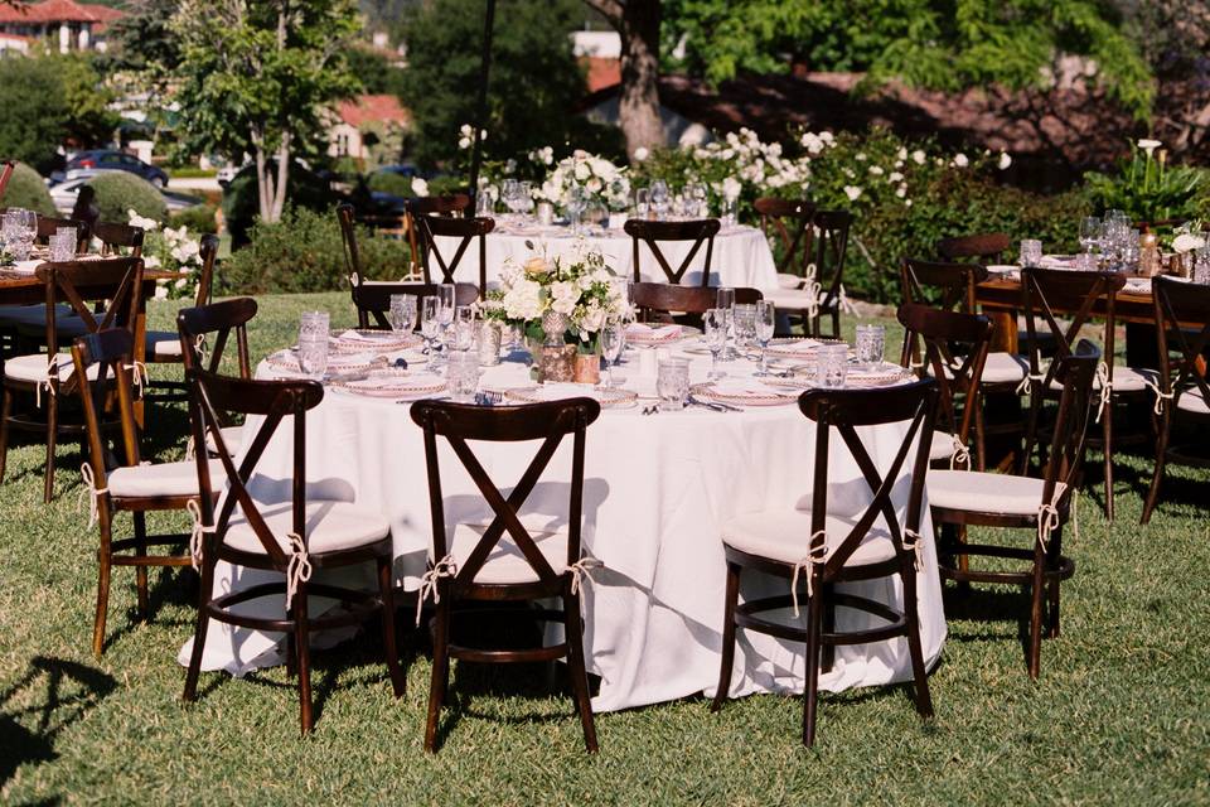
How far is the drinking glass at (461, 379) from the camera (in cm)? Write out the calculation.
Opposite edges: (465, 350), (460, 402)
Actual size: about 16.4 cm
Apparent size = sqrt((465 - 460)^2 + (402 - 350)^2) = 52 px
Focal length: about 1560 px
Distance from the camera = focal length * actual size / apparent size = 1560 * 16.4 / 52 = 492.0 cm
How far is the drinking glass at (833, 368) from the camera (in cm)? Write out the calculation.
Opposite edges: (832, 343), (833, 388)
Actual size: about 15.3 cm
Apparent size = sqrt((833 - 832)^2 + (388 - 343)^2) = 45 px
Distance from the camera = focal length * actual size / apparent size = 1560 * 15.3 / 45 = 530.4 cm
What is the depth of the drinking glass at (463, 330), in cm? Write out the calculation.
Opposite edges: (465, 306), (463, 350)
Actual size: about 16.2 cm
Apparent size = sqrt((465 - 463)^2 + (350 - 306)^2) = 44 px
Distance from the camera = focal length * actual size / apparent size = 1560 * 16.2 / 44 = 574.4 cm
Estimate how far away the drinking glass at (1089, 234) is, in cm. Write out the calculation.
Opposite edges: (1090, 215), (1088, 252)
Actual size: about 20.9 cm
Apparent size = sqrt((1090 - 1088)^2 + (252 - 215)^2) = 37 px
Distance from the camera = focal length * actual size / apparent size = 1560 * 20.9 / 37 = 881.2 cm
